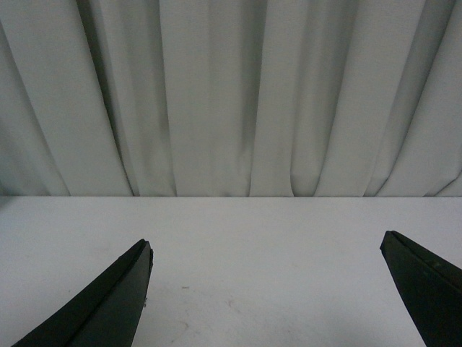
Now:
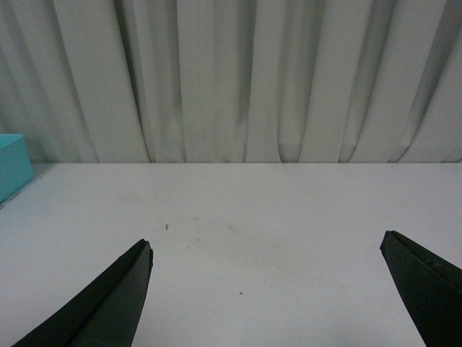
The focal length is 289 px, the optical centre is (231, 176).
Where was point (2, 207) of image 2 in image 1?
out of view
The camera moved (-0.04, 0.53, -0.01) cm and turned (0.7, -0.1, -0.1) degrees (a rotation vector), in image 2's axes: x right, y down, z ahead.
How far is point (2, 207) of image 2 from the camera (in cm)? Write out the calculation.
Same point in image 1: out of view, so can't triangulate
Depth ~ 54.7 cm
